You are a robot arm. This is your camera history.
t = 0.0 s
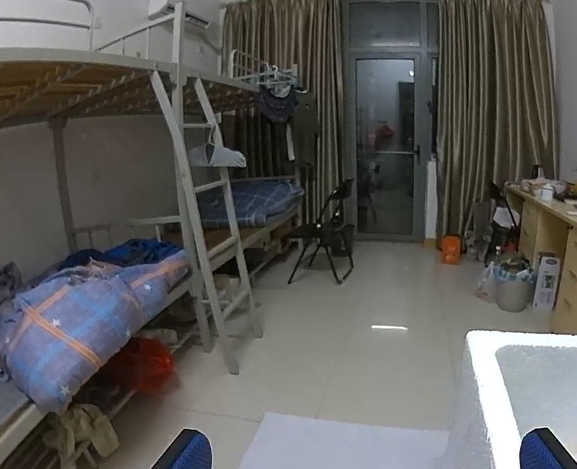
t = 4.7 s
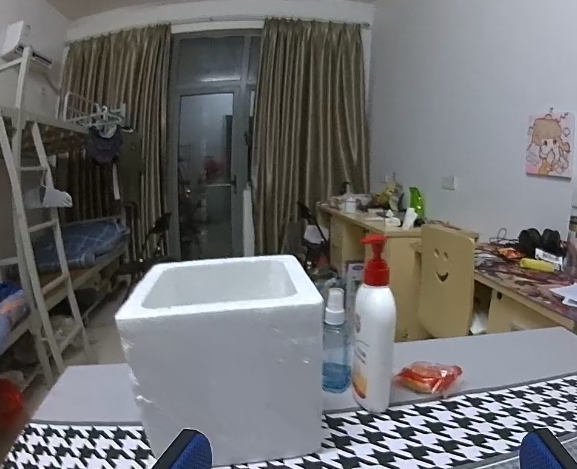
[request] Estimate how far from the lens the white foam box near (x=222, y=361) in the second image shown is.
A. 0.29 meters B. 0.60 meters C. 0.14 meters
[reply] A. 0.29 meters
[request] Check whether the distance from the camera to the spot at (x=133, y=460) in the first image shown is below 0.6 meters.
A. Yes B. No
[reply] B. No
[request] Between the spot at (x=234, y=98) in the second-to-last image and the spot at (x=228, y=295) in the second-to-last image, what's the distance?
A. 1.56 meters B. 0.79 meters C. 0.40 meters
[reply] A. 1.56 meters
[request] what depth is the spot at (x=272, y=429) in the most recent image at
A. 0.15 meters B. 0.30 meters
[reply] B. 0.30 meters
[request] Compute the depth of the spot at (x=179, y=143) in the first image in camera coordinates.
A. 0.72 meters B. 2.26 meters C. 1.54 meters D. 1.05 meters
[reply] C. 1.54 meters
